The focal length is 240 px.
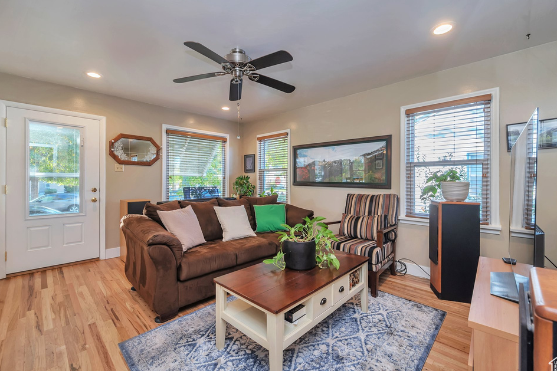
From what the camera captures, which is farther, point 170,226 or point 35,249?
point 35,249

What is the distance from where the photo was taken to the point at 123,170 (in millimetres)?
3773

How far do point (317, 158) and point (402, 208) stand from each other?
1.53m

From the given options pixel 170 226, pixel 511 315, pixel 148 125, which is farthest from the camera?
pixel 148 125

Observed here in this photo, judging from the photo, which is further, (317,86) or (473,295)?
(317,86)

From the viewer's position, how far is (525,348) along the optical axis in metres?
0.47

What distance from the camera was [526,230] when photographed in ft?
3.62

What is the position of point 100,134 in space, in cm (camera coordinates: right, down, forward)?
(-268, -78, 354)

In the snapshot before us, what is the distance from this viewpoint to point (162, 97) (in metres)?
3.70

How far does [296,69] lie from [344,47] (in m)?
0.63

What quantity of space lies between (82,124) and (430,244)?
15.9 feet

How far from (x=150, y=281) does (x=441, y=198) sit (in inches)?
129

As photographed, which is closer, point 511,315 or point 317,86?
point 511,315

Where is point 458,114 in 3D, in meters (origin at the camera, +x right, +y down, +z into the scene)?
(2.06, -0.82, 2.81)

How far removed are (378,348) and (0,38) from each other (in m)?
4.14

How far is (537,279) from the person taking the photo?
552 mm

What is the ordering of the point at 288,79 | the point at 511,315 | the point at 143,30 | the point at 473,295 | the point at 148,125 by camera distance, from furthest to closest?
the point at 148,125 > the point at 288,79 > the point at 143,30 > the point at 473,295 > the point at 511,315

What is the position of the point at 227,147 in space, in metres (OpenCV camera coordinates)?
(-1.12, -0.84, 5.19)

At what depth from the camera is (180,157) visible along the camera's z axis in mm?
4480

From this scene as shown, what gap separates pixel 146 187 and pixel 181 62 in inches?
91.3

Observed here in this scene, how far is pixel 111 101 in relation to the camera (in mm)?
3626

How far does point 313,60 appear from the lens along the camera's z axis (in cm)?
259

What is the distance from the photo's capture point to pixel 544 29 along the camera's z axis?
2059mm
